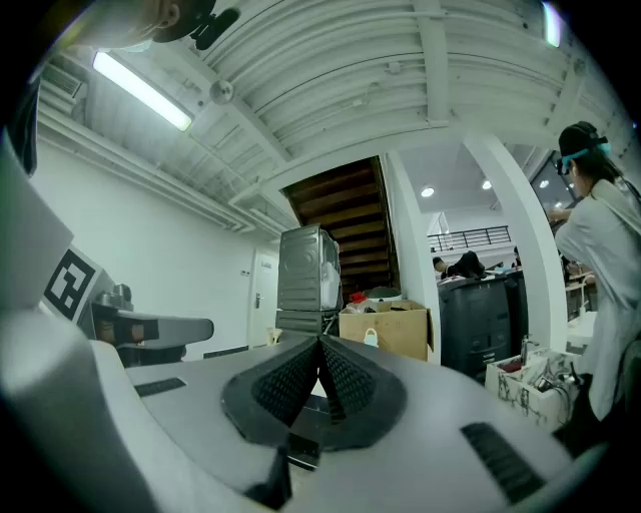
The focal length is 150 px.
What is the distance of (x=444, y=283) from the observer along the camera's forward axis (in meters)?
0.991

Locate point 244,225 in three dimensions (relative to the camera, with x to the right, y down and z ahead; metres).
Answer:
(-1.362, -0.609, 2.514)

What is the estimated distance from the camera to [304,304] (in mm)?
1312

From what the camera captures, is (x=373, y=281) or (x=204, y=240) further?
(x=373, y=281)

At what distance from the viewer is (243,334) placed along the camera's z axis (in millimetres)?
2511

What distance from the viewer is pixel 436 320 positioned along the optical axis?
0.823 m

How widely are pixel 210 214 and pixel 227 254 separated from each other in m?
0.750

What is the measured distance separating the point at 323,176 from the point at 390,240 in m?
1.341

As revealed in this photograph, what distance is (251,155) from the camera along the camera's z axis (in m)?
1.554

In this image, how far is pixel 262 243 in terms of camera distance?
3.218 metres

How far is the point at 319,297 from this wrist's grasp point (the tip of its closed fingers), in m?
1.196

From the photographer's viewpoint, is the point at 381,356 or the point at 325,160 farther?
the point at 325,160

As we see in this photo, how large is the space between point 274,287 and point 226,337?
1498 mm

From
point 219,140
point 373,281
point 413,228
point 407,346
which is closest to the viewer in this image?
point 407,346

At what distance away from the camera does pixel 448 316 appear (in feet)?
3.037

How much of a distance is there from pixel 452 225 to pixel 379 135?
370.9 centimetres

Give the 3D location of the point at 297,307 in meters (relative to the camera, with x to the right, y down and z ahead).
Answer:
(-0.208, 0.430, 1.332)

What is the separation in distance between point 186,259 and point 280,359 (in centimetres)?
261.0

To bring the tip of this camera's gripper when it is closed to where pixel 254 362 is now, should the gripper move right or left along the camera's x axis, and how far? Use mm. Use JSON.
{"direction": "left", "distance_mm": 27}

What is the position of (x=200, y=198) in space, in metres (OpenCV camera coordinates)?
(-1.616, -0.822, 1.642)

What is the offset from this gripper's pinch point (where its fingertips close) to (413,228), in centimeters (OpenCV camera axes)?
(71.4, -29.0, 93.7)

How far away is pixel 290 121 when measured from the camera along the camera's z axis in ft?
3.985

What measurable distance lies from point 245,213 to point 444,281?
2.621m

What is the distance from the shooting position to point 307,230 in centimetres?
149.4

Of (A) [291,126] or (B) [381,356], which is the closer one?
(B) [381,356]

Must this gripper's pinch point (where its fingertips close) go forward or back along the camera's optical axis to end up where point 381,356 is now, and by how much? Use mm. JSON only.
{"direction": "back", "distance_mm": 23}

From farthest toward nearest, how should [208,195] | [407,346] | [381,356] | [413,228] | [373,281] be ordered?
[373,281], [208,195], [413,228], [407,346], [381,356]
